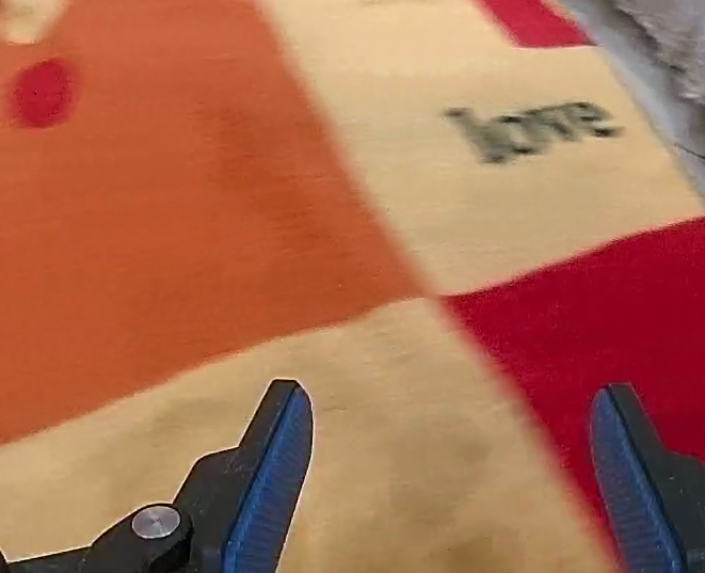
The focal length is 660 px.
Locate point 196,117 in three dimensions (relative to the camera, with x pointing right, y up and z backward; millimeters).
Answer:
(-50, 52, -199)

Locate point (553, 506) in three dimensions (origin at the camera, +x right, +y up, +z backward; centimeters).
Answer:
(4.5, -5.1, -14.0)

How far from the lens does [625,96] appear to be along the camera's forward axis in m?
0.220

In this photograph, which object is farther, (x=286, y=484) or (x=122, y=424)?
(x=122, y=424)

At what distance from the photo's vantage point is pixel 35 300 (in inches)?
6.66

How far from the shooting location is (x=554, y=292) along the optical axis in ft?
0.565

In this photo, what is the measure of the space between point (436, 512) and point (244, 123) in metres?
0.127

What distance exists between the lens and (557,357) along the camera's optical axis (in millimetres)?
161

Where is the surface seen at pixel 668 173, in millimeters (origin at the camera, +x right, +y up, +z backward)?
(105, 37, -200)

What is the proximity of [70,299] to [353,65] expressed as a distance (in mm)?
117

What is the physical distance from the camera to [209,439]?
0.493 ft

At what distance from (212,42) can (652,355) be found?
0.571 ft

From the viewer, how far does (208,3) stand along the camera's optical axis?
0.225 metres

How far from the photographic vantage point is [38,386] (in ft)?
0.516

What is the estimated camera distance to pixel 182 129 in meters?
0.196

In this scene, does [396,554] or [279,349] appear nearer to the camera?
[396,554]

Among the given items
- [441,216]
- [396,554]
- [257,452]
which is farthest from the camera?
[441,216]

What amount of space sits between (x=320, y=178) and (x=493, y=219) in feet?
0.167

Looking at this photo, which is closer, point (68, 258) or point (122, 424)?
point (122, 424)

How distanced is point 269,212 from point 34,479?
0.315 ft

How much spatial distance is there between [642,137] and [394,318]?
115 millimetres

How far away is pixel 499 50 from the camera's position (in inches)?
8.70

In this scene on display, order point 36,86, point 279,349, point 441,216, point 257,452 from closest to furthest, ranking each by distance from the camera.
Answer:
point 257,452
point 279,349
point 441,216
point 36,86
